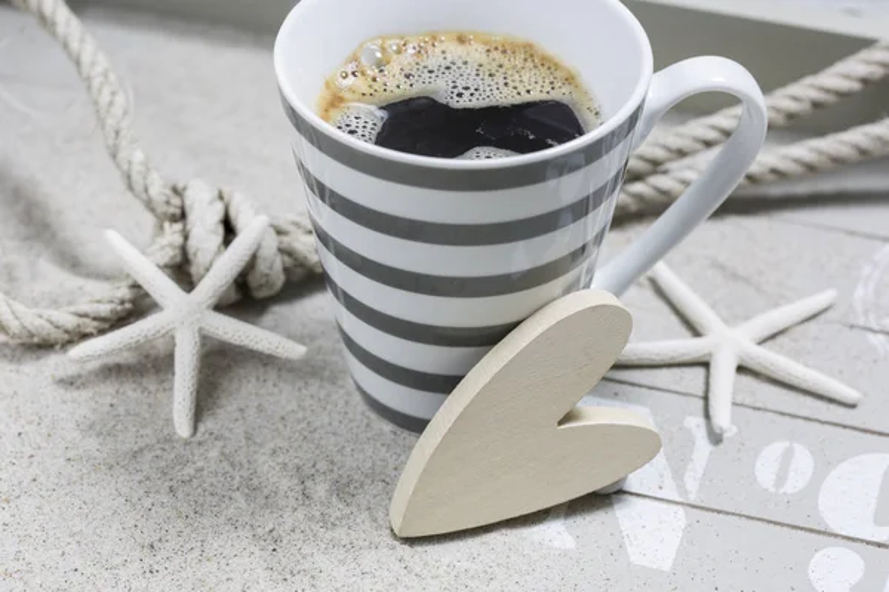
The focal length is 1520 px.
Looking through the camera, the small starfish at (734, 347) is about 41 cm away.
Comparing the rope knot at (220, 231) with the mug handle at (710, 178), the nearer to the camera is the mug handle.
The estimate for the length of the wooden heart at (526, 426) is 7 cm.
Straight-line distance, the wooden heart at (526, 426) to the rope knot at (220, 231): 11 cm.
